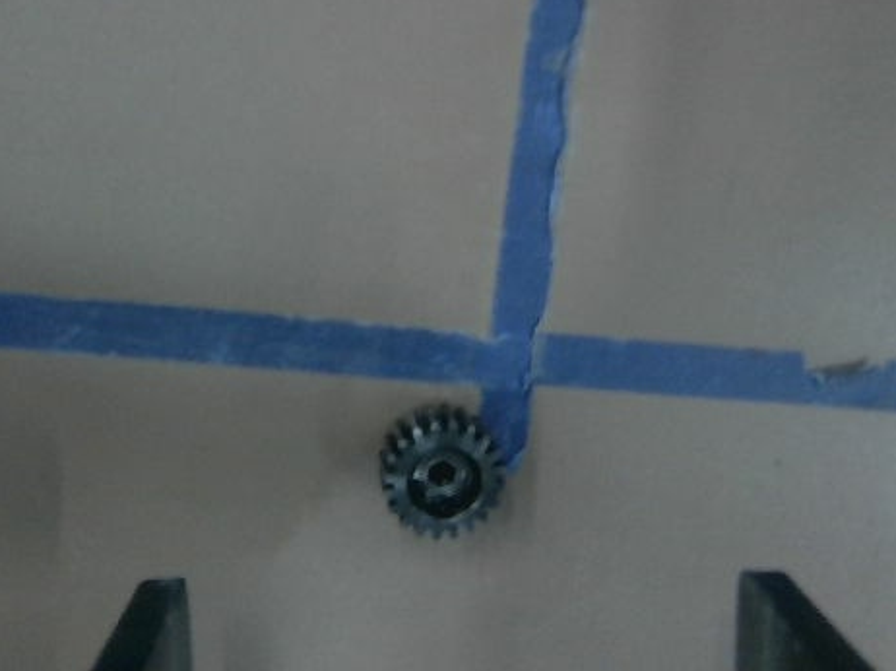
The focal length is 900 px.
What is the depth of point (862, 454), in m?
0.172
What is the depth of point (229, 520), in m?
0.166
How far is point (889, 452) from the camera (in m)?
0.172
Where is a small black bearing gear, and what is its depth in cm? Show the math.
Location: (445, 466)
Edges: (411, 413), (468, 527)
Size in pixels = √((468 - 411)² + (527 - 413)²) = 127 px
Real size ≈ 2.2 cm
Depth = focal length × real size / size in pixels = 900 × 2.2 / 127 = 15.6 cm
